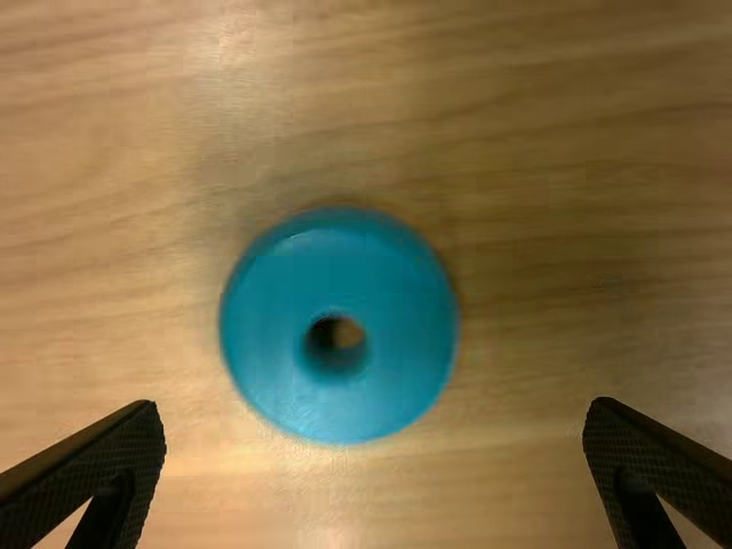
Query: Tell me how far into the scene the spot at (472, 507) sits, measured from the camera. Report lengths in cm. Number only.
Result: 14.3
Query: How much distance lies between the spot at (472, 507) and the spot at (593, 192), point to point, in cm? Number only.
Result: 10.4
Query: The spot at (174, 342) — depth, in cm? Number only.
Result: 13.1
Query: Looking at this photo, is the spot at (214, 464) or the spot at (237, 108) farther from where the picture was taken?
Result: spot at (214, 464)
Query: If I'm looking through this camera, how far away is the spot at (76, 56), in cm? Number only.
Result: 11.1
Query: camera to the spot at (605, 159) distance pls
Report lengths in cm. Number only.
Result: 11.6
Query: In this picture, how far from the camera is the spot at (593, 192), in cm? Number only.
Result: 11.8
